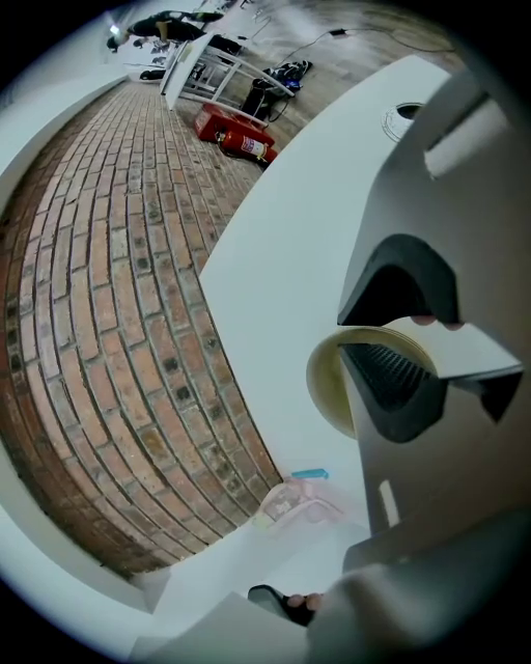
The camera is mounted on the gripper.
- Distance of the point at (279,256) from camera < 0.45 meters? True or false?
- true
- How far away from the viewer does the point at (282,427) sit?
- 0.333 meters
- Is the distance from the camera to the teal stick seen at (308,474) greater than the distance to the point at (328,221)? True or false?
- true
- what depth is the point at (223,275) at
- 0.338 meters
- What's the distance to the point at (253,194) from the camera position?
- 0.207 meters
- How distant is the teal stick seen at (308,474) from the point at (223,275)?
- 0.524 meters
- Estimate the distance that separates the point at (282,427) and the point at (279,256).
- 0.355 meters
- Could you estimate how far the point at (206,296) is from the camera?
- 0.431 meters
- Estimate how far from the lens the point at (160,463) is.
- 0.278 meters
